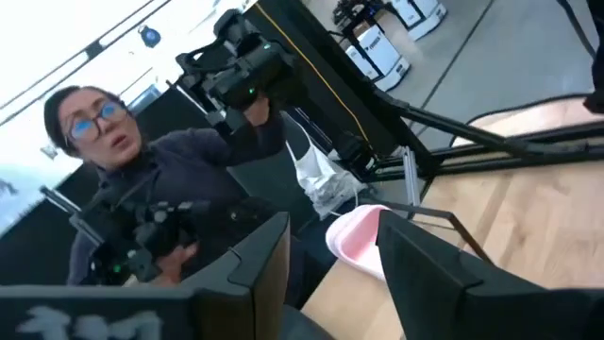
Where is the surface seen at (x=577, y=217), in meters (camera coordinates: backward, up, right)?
(-0.433, -0.064, 0.393)

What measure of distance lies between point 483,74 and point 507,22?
867mm

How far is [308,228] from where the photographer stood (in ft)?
5.73

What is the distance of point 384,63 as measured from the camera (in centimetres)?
401.0

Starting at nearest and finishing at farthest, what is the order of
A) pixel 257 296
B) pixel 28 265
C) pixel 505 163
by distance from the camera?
pixel 257 296
pixel 505 163
pixel 28 265

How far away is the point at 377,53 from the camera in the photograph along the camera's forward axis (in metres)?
3.98

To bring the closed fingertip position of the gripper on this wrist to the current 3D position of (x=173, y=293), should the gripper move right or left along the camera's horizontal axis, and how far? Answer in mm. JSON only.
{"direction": "left", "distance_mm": 26}

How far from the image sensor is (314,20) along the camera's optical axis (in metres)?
0.60

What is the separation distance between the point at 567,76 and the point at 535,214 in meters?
1.94

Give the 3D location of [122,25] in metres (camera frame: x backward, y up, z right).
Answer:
(-2.444, 1.190, -1.470)

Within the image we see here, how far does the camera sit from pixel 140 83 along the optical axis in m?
2.50

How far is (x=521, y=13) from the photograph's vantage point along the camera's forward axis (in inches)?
112.15

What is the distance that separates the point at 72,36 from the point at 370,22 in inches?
129.50

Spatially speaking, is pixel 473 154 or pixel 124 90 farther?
pixel 124 90

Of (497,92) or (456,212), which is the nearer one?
(456,212)

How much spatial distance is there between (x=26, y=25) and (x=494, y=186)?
313.4 centimetres

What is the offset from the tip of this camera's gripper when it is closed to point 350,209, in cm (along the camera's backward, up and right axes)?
(-140.6, -16.1, 22.2)

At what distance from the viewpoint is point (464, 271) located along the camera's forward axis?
0.208ft

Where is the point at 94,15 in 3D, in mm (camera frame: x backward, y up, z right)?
(-2369, 1236, -1642)

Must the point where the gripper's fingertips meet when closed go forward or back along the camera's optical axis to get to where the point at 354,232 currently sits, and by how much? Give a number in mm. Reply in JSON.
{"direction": "forward", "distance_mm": 348}

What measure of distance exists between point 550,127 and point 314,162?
3.658ft

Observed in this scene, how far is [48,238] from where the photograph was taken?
1890 mm

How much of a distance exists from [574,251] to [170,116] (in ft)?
7.56

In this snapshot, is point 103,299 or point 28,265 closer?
point 103,299

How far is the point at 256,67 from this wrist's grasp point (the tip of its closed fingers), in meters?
0.39

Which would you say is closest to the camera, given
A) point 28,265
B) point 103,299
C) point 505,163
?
point 103,299

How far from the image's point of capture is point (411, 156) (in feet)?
2.35
